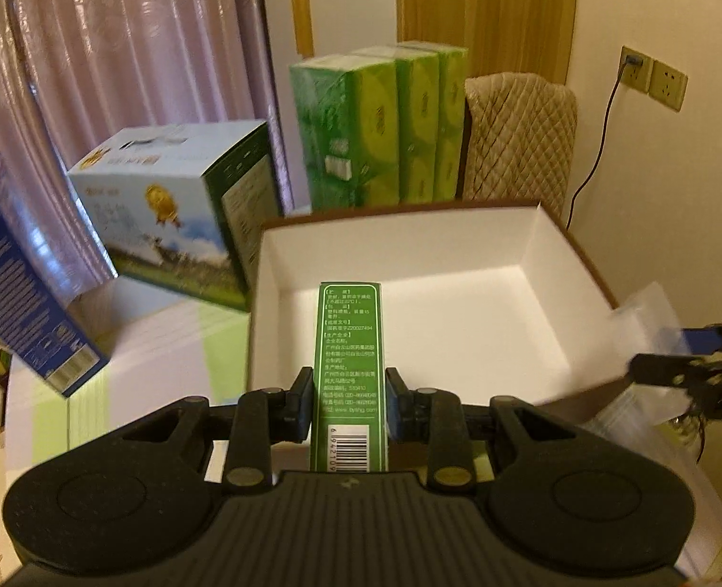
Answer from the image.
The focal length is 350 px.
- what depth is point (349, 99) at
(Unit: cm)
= 30.8
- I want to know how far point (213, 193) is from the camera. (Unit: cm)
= 30.2
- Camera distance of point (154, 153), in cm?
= 32.3
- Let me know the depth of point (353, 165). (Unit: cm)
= 36.1
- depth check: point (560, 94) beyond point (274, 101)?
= no
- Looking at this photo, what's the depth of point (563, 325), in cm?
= 37.9
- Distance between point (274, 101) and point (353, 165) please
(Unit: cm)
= 99.0
